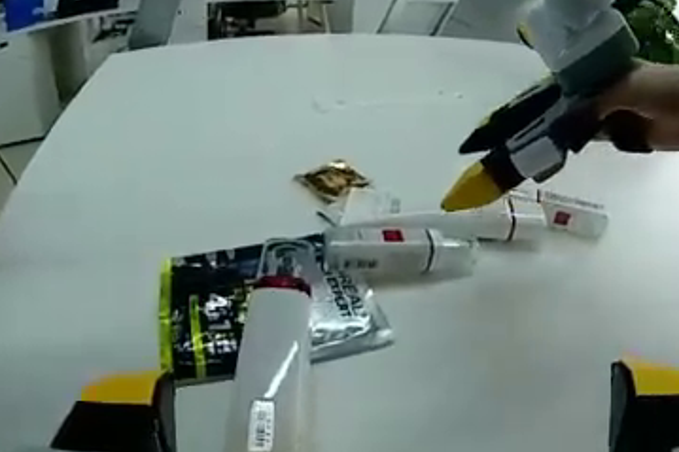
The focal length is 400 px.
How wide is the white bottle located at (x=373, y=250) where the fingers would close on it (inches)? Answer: 1.5 inches.
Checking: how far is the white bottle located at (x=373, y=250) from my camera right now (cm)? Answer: 29.6 centimeters.
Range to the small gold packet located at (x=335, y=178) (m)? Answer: 0.431 meters.
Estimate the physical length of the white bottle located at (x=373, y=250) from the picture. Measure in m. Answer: 0.118 meters.
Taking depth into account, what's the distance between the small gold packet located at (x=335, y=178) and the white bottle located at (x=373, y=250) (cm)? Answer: 15.4 centimeters.
